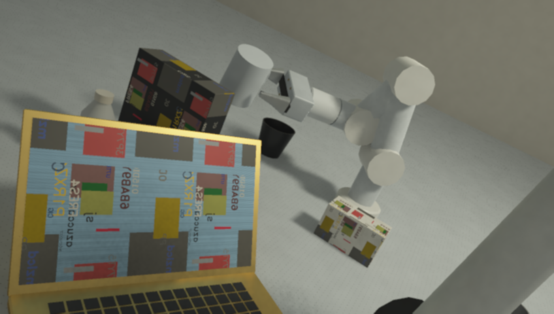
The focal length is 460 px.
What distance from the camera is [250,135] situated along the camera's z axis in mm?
1279

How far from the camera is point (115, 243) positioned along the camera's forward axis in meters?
0.578

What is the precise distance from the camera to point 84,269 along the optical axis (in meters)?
0.553

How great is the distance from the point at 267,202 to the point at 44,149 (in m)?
0.512

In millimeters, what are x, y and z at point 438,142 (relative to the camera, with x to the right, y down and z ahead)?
(788, -72, 2233)

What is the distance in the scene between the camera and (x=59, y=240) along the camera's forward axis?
536 mm

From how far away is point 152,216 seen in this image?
2.000 ft

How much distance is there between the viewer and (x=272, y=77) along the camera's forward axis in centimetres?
101.3

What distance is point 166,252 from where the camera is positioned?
24.42 inches

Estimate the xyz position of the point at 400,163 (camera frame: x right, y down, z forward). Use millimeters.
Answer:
(271, 15, 1005)

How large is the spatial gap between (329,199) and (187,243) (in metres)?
0.530

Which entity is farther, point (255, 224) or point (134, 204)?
point (255, 224)

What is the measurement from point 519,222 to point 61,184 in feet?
1.683

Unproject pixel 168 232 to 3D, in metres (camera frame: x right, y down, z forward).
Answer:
(-0.148, 0.103, 0.623)

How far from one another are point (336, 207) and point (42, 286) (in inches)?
21.05

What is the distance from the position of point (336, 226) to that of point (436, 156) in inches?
47.15

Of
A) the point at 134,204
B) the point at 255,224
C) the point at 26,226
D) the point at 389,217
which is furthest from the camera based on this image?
the point at 389,217

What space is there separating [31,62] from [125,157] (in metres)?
0.715

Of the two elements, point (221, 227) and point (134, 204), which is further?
point (221, 227)

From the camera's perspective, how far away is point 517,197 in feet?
6.121

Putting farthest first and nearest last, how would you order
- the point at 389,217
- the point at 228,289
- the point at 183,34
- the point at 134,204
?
the point at 183,34 → the point at 389,217 → the point at 228,289 → the point at 134,204

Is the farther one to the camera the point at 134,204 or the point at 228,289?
the point at 228,289

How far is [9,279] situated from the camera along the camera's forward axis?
505 mm
